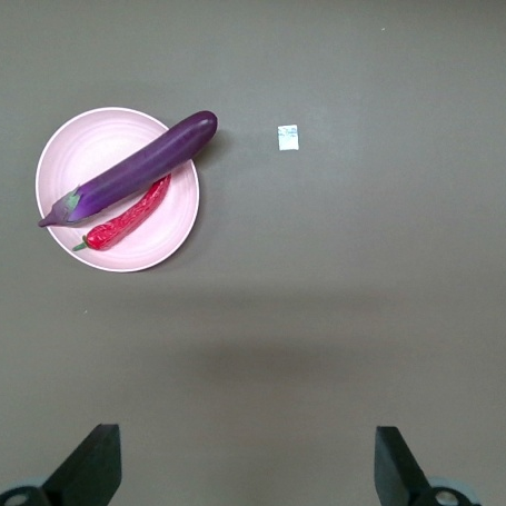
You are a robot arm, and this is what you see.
1. how far is the red chili in front of gripper along the direction its pointing
I'd say 37.7 centimetres.
2. how far is the purple eggplant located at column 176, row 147 in front of gripper along the direction its pointing
I'd say 33.1 centimetres.
3. how far is the small white scrap located at column 287, row 132 in front of gripper along the direction its pointing
I'd say 39.9 centimetres.
4. up or down, tool frame, gripper line to the red chili, how far
Go 7.6 centimetres up.
5. Gripper-to-small white scrap located at column 287, row 132 alignment offset, please.
That's 2.3 centimetres right and 20.3 centimetres up.
6. Check whether the red chili lies right of the TCP. Answer yes or no.
no
7. sideways and vertical correction to aim the gripper at the purple eggplant?
I'd say 10.3 centimetres left and 17.2 centimetres up.
